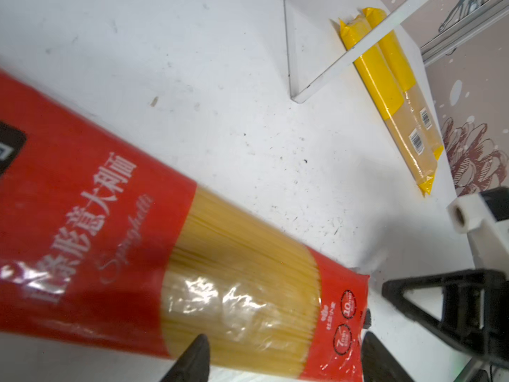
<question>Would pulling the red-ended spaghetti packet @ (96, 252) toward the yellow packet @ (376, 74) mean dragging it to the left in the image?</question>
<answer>No.</answer>
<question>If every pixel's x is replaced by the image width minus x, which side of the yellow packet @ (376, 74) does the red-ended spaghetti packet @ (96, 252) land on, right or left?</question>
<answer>Right.</answer>
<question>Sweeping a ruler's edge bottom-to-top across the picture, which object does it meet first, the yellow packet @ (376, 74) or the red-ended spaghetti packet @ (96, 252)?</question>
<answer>The red-ended spaghetti packet.</answer>
